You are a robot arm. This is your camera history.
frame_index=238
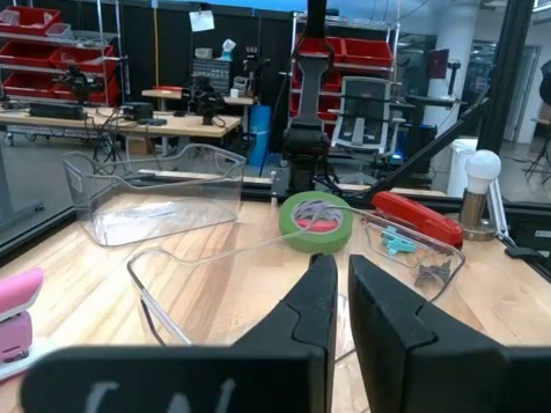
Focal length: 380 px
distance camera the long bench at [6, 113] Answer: Roughly 2.00m.
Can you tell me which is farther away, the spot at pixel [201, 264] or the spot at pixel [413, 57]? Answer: The spot at pixel [413, 57].
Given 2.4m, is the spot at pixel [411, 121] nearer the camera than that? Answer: No.
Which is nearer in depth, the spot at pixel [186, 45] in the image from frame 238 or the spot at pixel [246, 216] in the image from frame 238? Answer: The spot at pixel [246, 216] in the image from frame 238.
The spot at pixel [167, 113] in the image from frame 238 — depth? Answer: Roughly 2.47m.
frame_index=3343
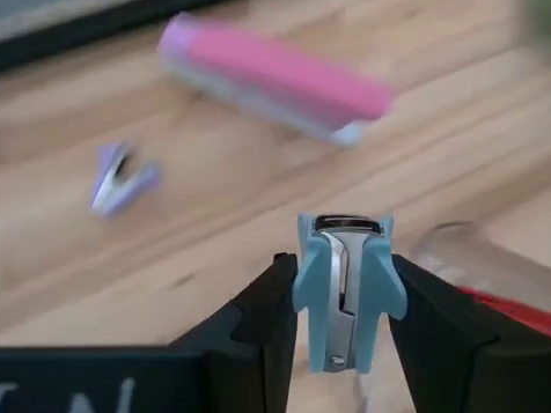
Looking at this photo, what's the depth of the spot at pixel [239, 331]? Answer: Roughly 0.06m.
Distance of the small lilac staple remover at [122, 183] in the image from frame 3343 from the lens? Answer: Roughly 0.30m.
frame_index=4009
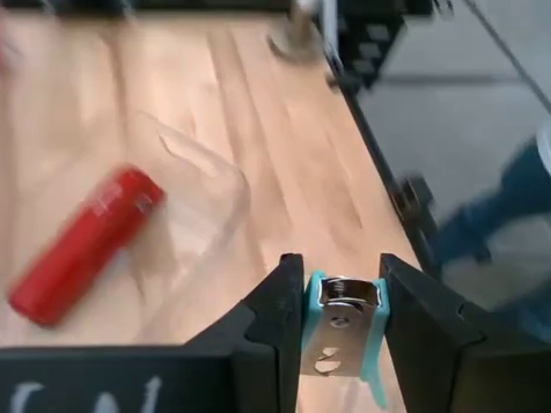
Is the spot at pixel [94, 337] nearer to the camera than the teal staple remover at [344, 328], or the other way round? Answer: The teal staple remover at [344, 328].
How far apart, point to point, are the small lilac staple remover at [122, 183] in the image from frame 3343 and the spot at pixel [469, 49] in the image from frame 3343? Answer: Roughly 0.34m.
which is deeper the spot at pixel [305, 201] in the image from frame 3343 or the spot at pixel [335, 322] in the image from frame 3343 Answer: The spot at pixel [305, 201] in the image from frame 3343.
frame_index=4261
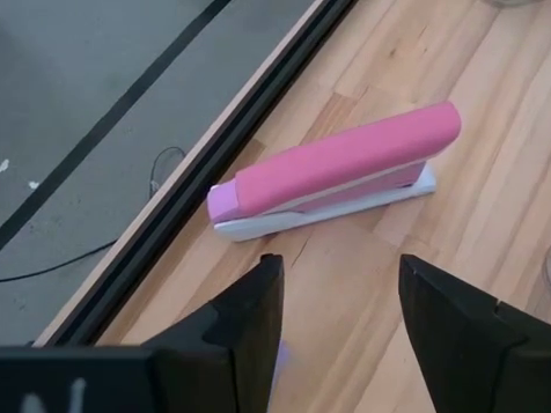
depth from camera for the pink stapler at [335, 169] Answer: Roughly 0.23m.
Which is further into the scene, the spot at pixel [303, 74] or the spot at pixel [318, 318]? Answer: The spot at pixel [303, 74].
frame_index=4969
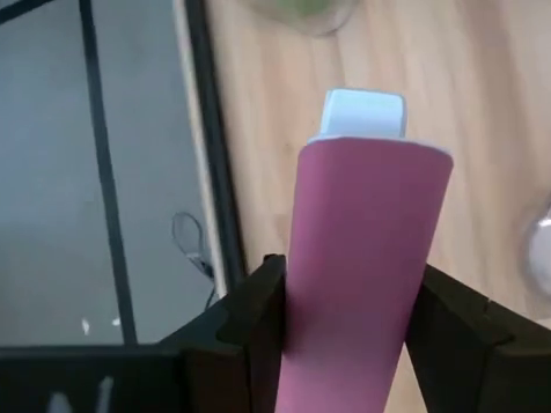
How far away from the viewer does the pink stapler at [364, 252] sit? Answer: Roughly 0.07m.
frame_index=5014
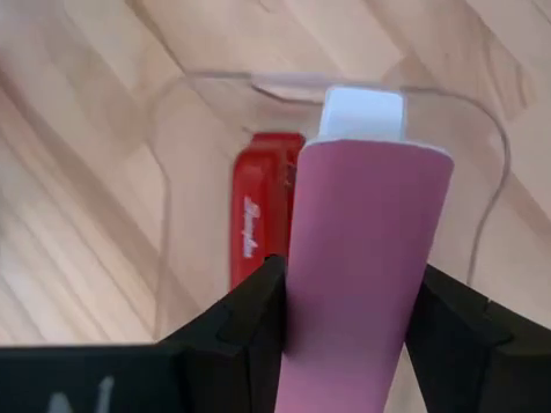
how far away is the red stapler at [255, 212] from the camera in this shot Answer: Roughly 0.22m.
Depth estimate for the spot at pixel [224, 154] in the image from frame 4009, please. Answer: Roughly 0.51m.
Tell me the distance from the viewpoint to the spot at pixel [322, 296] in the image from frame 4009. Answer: Roughly 0.09m.
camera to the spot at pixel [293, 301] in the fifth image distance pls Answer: Roughly 0.09m.
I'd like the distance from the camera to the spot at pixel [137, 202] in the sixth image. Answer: Roughly 0.32m.
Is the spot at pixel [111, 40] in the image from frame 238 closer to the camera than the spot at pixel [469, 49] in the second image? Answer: No.
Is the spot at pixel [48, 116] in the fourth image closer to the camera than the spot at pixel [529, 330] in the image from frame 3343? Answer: No.
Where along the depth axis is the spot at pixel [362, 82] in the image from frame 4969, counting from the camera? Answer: Roughly 0.34m.
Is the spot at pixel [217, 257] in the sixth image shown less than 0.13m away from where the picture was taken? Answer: No.
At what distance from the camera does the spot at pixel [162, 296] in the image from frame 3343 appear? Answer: Roughly 0.30m.
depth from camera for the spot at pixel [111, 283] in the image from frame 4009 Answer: Roughly 0.41m.
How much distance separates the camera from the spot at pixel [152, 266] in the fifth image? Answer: Roughly 1.49m.
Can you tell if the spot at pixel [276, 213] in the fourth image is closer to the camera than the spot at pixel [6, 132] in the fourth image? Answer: Yes.
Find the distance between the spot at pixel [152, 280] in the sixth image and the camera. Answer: Roughly 0.32m.
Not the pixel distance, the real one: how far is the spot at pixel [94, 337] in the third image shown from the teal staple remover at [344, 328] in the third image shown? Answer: Roughly 0.36m.
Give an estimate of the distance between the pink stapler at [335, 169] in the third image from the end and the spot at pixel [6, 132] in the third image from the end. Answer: Roughly 1.74m.
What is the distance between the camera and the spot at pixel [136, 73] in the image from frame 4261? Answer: Roughly 1.57m.
